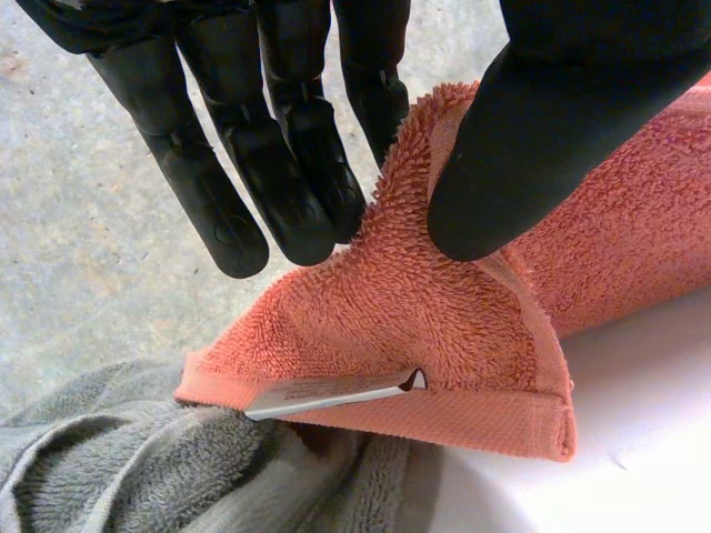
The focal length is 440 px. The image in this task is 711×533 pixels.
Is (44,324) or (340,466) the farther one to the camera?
(44,324)

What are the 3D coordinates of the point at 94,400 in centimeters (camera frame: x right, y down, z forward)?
(-18.6, 9.2, 30.7)

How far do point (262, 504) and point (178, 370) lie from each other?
166 mm

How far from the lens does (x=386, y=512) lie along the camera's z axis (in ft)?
0.568

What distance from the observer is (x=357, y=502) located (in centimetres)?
17.8

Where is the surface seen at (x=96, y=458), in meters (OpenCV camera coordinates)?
(-0.100, 0.072, 0.166)

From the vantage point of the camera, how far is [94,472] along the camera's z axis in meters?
0.160

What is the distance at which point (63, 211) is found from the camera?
1.711 ft

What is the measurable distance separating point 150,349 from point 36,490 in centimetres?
44.8

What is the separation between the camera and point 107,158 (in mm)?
538

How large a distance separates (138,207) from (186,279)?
0.361ft

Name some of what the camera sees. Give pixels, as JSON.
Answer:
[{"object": "white tag", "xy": [332, 391]}]

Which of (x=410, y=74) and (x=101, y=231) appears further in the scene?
(x=410, y=74)

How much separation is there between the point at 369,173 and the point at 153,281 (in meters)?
0.355

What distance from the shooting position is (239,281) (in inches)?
24.24

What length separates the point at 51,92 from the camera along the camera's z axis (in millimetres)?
510

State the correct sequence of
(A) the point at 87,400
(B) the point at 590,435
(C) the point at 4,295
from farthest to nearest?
1. (C) the point at 4,295
2. (A) the point at 87,400
3. (B) the point at 590,435

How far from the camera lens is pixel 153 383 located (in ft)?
0.947
